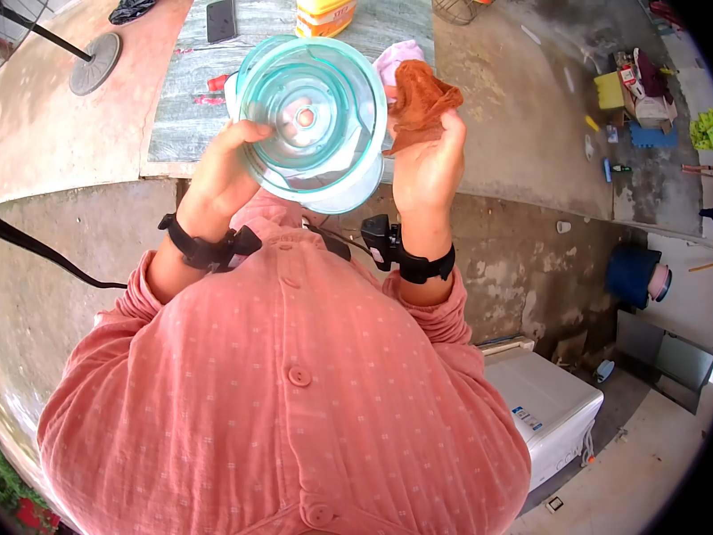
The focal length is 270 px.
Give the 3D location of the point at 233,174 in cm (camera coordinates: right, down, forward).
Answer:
(-11.4, -8.6, 22.8)

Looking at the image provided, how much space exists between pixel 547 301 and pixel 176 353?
240.6 centimetres

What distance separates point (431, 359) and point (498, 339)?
70.33 inches

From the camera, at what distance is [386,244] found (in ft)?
0.988

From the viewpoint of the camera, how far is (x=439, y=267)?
0.868 ft

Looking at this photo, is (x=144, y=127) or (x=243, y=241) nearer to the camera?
(x=243, y=241)

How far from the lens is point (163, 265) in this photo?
23.6 centimetres

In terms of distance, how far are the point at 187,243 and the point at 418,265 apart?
0.237 meters

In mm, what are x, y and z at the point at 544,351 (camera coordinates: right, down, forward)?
(1630, 735, 1865)

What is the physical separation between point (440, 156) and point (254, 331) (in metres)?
0.195

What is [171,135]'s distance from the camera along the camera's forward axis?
18.29 inches

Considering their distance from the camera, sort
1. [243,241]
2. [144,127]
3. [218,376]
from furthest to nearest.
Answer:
1. [144,127]
2. [243,241]
3. [218,376]

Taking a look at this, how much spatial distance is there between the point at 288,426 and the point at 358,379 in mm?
60

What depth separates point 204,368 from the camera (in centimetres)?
14.5

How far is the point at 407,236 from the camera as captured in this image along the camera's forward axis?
27.1 centimetres

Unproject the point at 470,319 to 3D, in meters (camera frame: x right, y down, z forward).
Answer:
(0.726, 0.335, 1.618)

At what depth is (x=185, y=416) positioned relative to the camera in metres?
0.117

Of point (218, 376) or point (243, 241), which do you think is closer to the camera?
point (218, 376)

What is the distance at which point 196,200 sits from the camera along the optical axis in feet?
0.714

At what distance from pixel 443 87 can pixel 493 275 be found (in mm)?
1605

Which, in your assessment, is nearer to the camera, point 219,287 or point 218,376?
point 218,376

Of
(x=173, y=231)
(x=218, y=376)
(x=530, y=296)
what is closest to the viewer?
(x=218, y=376)

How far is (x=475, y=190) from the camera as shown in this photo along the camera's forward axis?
1.304 metres
